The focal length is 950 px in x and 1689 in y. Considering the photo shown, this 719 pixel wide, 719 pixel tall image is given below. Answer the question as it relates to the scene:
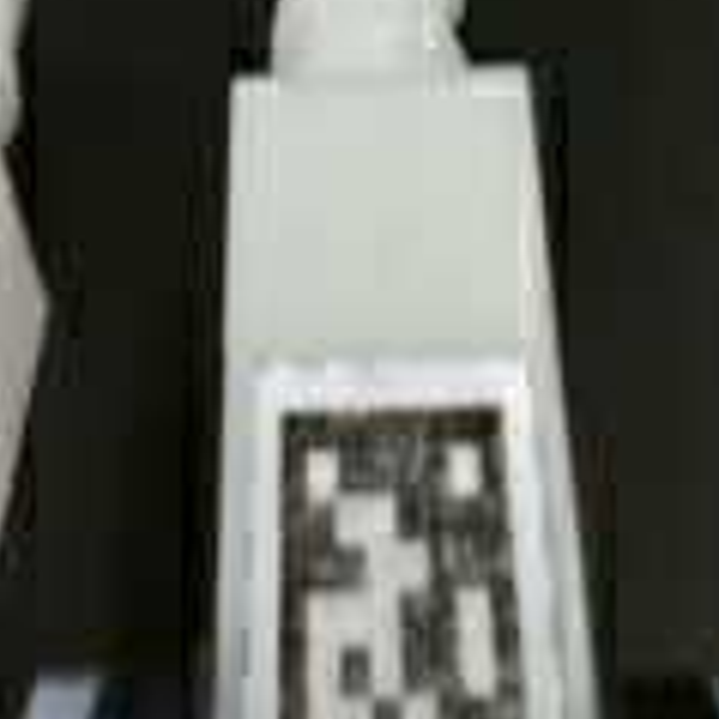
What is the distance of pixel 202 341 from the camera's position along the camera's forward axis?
123mm

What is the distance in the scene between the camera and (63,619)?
113 millimetres

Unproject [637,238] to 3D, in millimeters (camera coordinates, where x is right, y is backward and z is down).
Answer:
(36, -126, -9)

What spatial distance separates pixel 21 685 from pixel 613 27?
9.3cm

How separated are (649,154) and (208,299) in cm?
6.1

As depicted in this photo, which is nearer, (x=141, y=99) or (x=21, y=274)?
(x=21, y=274)

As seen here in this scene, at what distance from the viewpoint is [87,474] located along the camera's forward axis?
0.118 meters

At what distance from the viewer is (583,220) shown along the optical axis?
12.7cm

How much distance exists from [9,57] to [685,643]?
0.295 ft

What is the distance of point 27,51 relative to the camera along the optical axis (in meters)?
0.140

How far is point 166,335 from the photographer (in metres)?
0.124

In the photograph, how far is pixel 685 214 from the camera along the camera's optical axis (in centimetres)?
12.7

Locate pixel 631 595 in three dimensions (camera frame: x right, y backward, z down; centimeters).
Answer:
(3.1, -11.1, 1.5)

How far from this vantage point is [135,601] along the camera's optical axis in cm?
11.3
